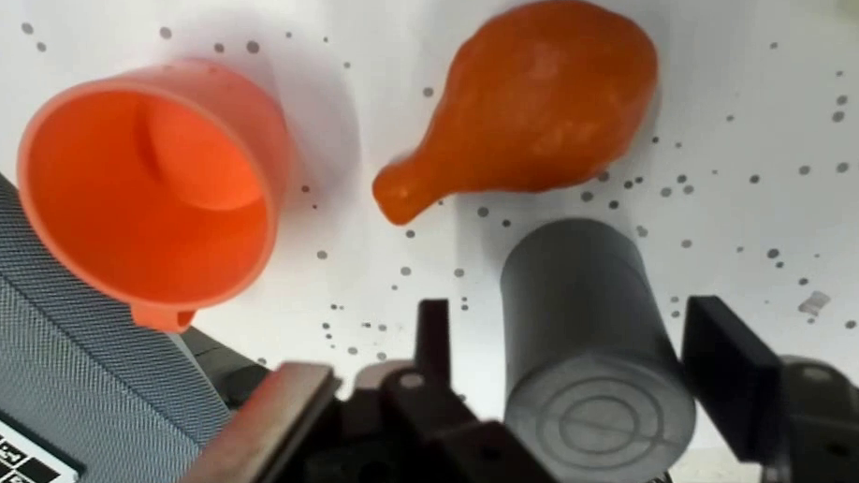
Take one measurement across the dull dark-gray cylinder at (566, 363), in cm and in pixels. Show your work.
Physical size ≈ 4.0 cm
Edges: (506, 385), (663, 328)
Size in pixels = √((663 − 506)² + (385 − 328)²) = 167 px
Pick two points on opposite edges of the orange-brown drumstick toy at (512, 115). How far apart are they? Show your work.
Physical size ≈ 4.1 cm
Edges: (490, 18), (530, 192)
Size in pixels = √((530 − 490)² + (192 − 18)²) = 179 px
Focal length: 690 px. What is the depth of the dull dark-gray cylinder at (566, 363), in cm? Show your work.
Depth = focal length × physical size / size in pixels = 690 × 4.0 / 167 = 16.5 cm
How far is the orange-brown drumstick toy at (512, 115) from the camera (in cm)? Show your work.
Depth = focal length × physical size / size in pixels = 690 × 4.1 / 179 = 15.8 cm
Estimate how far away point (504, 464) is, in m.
0.091
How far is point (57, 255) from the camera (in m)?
0.163
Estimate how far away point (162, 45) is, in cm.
17.7
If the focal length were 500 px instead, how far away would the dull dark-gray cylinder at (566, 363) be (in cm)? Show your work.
Depth = focal length × physical size / size in pixels = 500 × 4.0 / 167 = 12.0 cm
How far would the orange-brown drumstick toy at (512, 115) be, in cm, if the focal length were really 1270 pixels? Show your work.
Depth = focal length × physical size / size in pixels = 1270 × 4.1 / 179 = 29.1 cm
